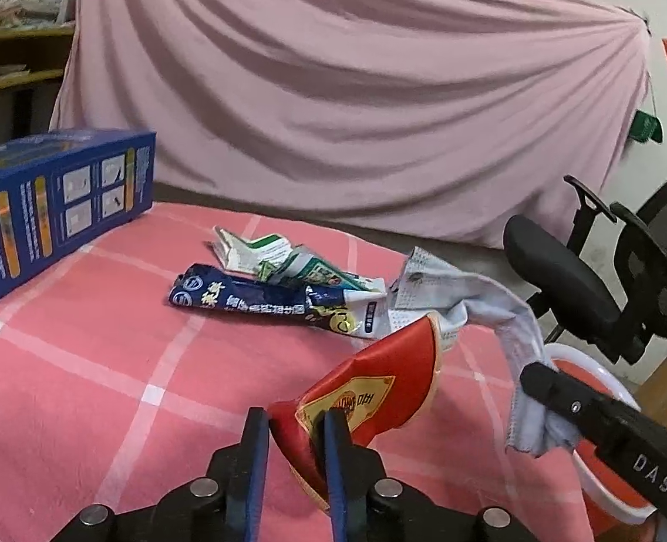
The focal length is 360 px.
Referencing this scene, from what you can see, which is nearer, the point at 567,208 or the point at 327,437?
the point at 327,437

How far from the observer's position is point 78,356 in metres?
0.147

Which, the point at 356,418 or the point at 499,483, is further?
the point at 499,483

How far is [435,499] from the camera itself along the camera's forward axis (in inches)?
5.84

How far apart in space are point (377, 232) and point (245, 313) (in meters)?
1.023

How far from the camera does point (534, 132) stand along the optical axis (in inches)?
38.42

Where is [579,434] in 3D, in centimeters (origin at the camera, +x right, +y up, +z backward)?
(12.6, -7.3, -13.5)

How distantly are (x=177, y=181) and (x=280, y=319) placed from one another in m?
0.930

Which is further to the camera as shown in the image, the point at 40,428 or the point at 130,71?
the point at 130,71

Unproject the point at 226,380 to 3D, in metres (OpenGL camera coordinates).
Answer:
(-0.054, -0.055, -0.171)

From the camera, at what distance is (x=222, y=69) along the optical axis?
86.5 centimetres

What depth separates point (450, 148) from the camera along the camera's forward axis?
3.351ft

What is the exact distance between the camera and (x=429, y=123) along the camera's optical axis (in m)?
0.986

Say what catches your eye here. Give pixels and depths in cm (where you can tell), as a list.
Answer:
- pink checked tablecloth (26, 401): 11.3 cm
- mask (466, 296): 18.5 cm
- blue box (37, 206): 16.5 cm
- office chair (612, 259)
- crushed red paper cup (366, 394): 12.5 cm

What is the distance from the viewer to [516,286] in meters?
1.285

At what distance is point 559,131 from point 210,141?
3.624 feet

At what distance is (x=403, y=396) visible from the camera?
5.31 inches

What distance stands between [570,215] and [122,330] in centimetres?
135.4
